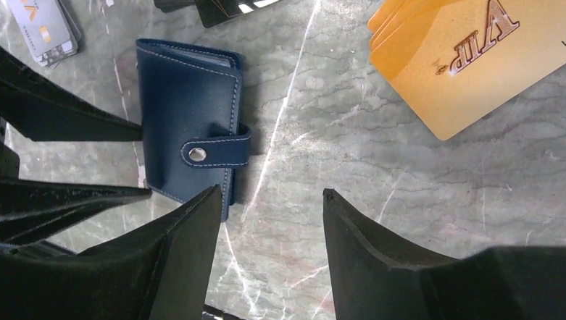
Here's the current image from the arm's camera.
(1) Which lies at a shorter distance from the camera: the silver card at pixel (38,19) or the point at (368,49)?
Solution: The point at (368,49)
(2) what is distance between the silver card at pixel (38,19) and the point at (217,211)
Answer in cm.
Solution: Around 21.6cm
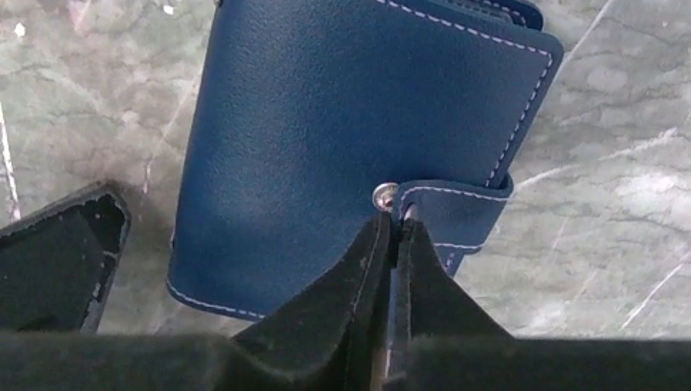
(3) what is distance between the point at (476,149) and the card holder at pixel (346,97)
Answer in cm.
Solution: Around 3.5cm
